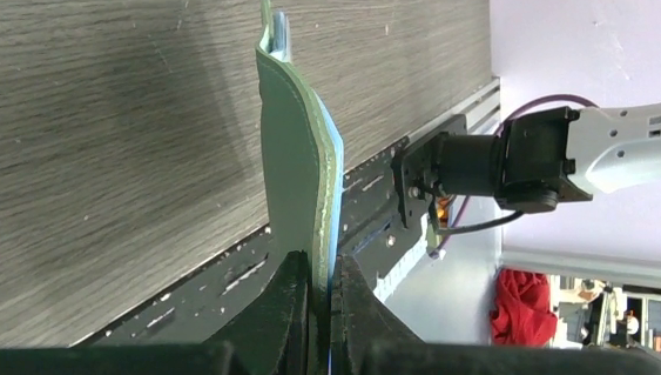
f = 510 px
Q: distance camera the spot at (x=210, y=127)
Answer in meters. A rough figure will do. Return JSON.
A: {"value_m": 0.26}
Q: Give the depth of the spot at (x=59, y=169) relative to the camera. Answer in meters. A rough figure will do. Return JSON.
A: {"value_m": 0.19}
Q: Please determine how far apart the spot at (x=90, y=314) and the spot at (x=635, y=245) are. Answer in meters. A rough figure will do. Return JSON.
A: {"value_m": 0.78}
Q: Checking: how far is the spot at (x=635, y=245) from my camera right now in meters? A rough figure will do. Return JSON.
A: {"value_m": 0.76}
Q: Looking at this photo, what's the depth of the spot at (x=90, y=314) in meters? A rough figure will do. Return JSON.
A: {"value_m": 0.20}
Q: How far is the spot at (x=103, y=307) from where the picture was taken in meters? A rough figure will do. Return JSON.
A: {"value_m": 0.21}
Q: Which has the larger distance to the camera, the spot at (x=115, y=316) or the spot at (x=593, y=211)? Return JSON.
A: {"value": "spot at (x=593, y=211)"}
